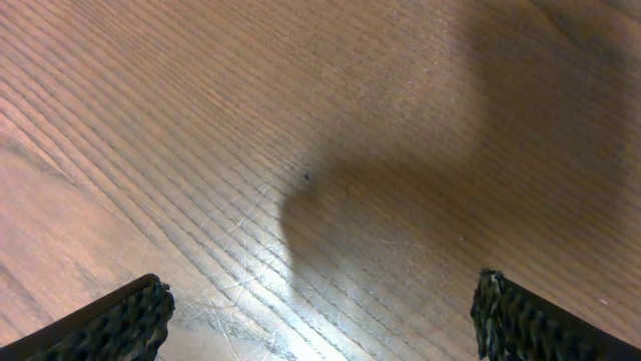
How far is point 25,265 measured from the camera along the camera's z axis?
0.176 metres

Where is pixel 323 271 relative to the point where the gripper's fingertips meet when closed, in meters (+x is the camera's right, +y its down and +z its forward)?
(0.001, 0.008, 0.054)

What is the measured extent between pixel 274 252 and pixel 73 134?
12.6cm

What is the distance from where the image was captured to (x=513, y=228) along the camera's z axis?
0.136 m

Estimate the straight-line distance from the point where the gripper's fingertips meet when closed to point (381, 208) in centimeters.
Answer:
6.1

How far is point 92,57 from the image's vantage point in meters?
0.171

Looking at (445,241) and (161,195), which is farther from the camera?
(161,195)

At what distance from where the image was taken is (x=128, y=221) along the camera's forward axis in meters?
0.166

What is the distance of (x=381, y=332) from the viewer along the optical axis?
144 mm

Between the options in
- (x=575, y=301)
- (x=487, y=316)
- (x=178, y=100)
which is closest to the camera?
(x=487, y=316)

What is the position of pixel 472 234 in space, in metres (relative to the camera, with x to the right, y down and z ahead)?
(0.064, 0.023, 0.139)

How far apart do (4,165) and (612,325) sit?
30.4 cm

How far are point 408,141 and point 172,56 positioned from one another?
0.124 m

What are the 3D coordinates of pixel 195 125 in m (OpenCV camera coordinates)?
(-0.063, -0.027, 0.161)

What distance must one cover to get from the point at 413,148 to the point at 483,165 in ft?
0.099

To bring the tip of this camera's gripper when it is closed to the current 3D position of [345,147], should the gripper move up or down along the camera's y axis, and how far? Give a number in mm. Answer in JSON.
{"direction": "up", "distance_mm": 49}

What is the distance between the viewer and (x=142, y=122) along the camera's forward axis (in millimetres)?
165

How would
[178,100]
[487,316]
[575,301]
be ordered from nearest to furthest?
[487,316], [575,301], [178,100]

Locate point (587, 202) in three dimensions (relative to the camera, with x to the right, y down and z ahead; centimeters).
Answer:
(10.8, 0.9, 13.2)

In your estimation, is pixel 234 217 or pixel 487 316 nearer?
pixel 487 316

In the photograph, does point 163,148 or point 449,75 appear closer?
point 449,75

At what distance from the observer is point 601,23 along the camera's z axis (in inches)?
5.20

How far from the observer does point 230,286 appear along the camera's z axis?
156 mm

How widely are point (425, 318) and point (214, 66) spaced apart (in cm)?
15.3

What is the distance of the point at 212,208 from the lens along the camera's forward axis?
158 millimetres

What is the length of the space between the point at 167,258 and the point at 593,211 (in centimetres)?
19.2

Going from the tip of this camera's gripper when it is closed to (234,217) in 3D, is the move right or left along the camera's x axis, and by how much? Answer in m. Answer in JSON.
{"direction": "left", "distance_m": 0.041}
